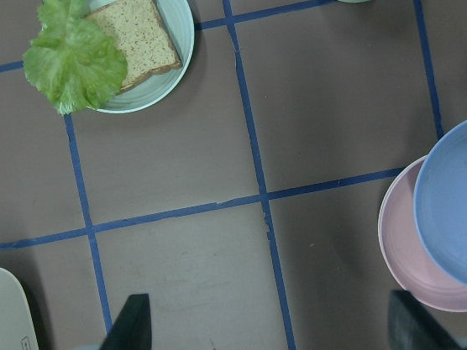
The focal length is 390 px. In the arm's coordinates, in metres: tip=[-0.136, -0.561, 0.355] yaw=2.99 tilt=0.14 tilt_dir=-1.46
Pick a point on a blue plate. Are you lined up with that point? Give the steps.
Blue plate: at (459, 184)
Spot straight below the gripper: (258, 209)
Error right in the image ≈ 0.259 m
Error up in the image ≈ 0.029 m
Image right, in the arm's axes = (cos(yaw), sin(yaw)) = (cos(2.99), sin(2.99)) = (-0.989, 0.151)
Image up, in the arm's axes = (-sin(yaw), cos(yaw)) = (-0.151, -0.989)
Move = error right · image right + error up · image up = 0.259 · (-0.989, 0.151) + 0.029 · (-0.151, -0.989) = (-0.261, 0.010) m
Target = tip + move = (-0.136, -0.561) + (-0.261, 0.010) = (-0.397, -0.551) m
Length of the move = √((-0.261)² + 0.010²) = 0.261 m
Lined up (within 0.02 m)? 0.261 ≥ 0.02, so no
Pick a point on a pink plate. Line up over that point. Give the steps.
Pink plate: at (414, 270)
Spot straight below the gripper: (258, 209)
Error right in the image ≈ 0.200 m
Error up in the image ≈ -0.083 m
Image right, in the arm's axes = (cos(yaw), sin(yaw)) = (cos(2.99), sin(2.99)) = (-0.989, 0.151)
Image up, in the arm's axes = (-sin(yaw), cos(yaw)) = (-0.151, -0.989)
Move = error right · image right + error up · image up = 0.200 · (-0.989, 0.151) + (-0.083) · (-0.151, -0.989) = (-0.185, 0.112) m
Target = tip + move = (-0.136, -0.561) + (-0.185, 0.112) = (-0.321, -0.449) m
Length of the move = √((-0.185)² + 0.112²) = 0.216 m
Lined up to begin with (within 0.02 m)? 0.216 ≥ 0.02, so no
